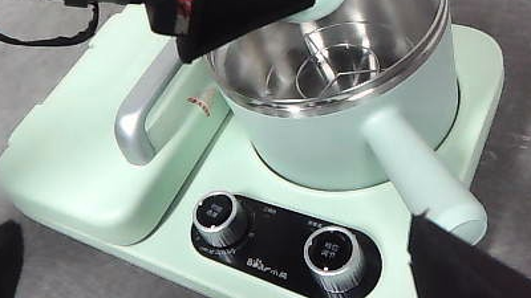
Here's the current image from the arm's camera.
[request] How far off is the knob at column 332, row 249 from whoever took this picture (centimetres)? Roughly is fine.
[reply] Looks like 35 centimetres.
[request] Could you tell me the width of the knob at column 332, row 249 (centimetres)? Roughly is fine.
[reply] Around 3 centimetres, I'd say.
